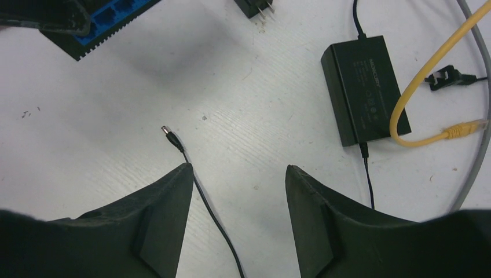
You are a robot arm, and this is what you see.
With the gripper at the image centre, which of its sides is more likely to bump the black power adapter, right or left?
[A] right
[B] left

A

If the plug and the black power adapter swapped places, which way would the black power adapter have to move across the image, right or left?
[A] left
[B] right

A

Sharing only one half of the picture, right or left, which half would mostly leave out the plug?
[A] right
[B] left

A

